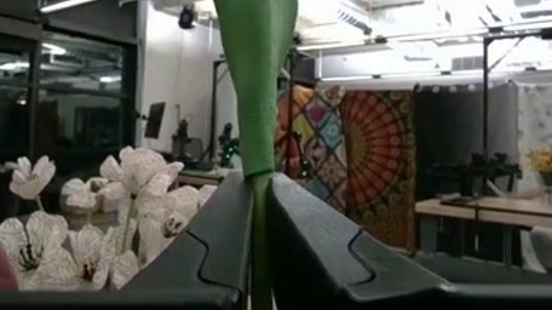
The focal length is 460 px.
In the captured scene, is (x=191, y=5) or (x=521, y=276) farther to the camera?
(x=191, y=5)

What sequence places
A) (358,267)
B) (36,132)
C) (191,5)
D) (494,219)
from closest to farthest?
(358,267) → (494,219) → (36,132) → (191,5)

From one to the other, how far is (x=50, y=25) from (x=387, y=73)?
3542 mm

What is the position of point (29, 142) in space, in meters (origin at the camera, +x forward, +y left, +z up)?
(4.286, 2.410, 0.119)

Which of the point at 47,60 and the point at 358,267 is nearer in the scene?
the point at 358,267

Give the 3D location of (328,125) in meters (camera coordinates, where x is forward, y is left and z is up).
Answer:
(5.033, -0.544, 0.328)

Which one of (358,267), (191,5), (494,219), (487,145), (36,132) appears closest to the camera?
(358,267)

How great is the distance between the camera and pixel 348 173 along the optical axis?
4.915 metres

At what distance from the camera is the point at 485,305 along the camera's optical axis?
0.125ft

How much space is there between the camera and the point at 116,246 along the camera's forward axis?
0.200 meters

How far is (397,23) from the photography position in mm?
5024

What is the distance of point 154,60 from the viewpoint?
475.9 centimetres

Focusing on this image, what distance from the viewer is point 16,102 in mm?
4199

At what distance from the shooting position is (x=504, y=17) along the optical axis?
4.575 metres

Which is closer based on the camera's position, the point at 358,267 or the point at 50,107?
the point at 358,267

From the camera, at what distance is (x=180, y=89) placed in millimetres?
4769

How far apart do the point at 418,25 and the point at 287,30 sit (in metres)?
5.224

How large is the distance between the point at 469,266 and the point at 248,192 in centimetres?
283.8

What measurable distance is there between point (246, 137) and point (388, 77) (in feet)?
16.554

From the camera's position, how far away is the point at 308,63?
526.8 cm

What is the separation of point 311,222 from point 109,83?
5.227m

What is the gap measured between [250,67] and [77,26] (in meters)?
5.184

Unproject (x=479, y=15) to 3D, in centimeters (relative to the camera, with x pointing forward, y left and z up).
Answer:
(466.5, -197.4, 137.2)
